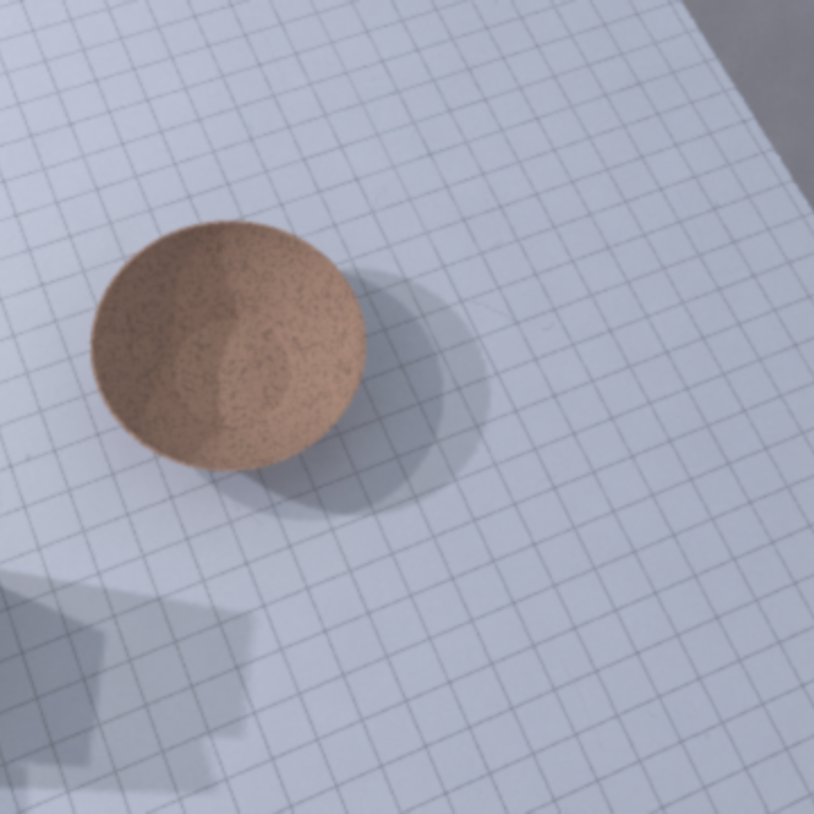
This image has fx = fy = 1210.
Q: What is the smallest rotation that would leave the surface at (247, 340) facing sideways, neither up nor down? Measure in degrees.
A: 90 degrees
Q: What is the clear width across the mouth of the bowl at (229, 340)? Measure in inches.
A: 4 inches
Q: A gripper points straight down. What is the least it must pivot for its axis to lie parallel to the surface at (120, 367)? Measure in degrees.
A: 42 degrees
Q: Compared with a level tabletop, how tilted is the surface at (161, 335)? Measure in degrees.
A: 38 degrees
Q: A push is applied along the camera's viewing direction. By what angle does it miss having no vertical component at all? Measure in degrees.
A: 68 degrees
